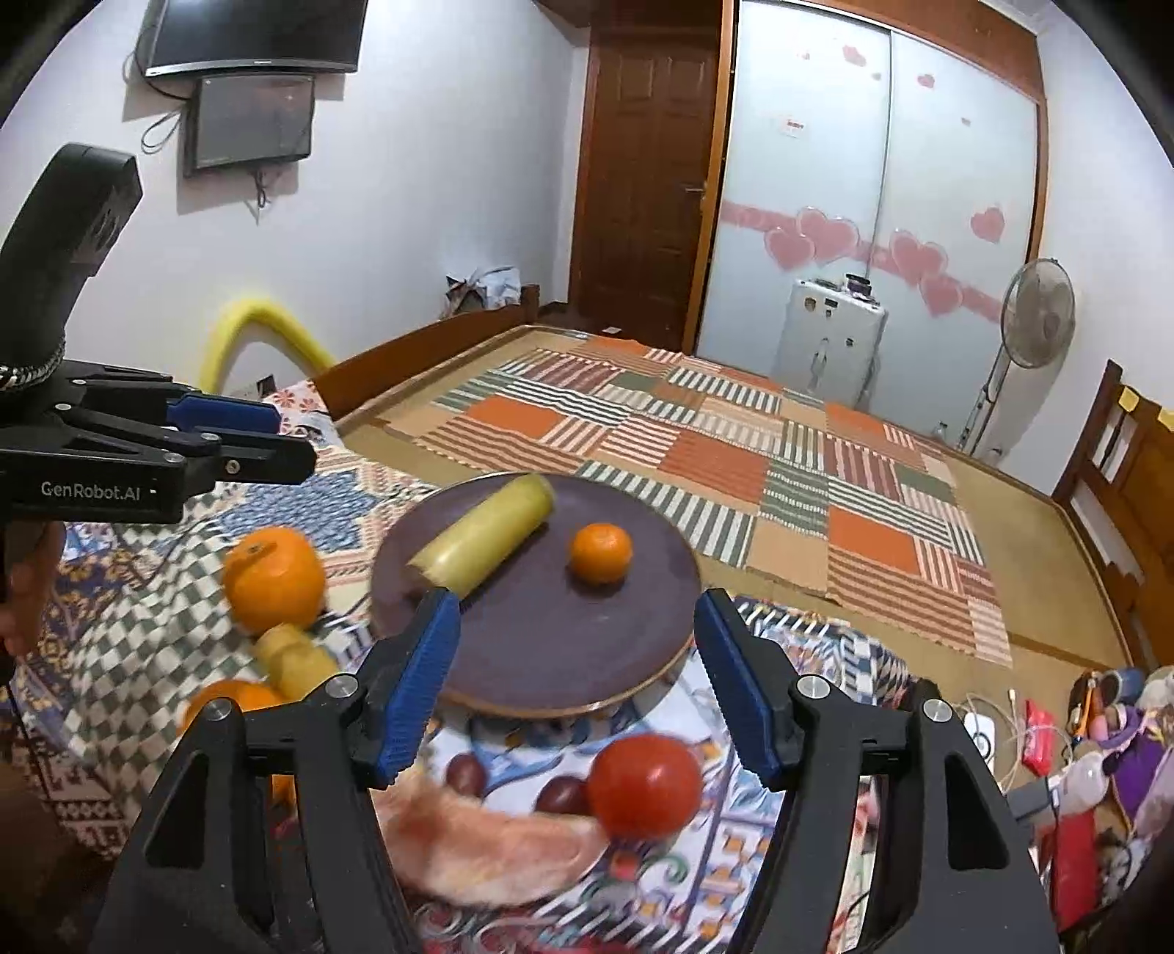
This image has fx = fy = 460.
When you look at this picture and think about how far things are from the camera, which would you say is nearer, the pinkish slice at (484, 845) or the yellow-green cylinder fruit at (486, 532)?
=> The pinkish slice.
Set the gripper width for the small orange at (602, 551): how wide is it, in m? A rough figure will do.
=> 0.04 m.
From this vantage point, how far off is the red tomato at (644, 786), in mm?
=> 141 mm.
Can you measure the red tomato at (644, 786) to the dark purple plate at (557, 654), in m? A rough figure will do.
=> 0.10 m.
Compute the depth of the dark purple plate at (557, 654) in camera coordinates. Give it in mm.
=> 228 mm.
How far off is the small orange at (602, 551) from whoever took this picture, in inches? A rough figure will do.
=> 10 in.
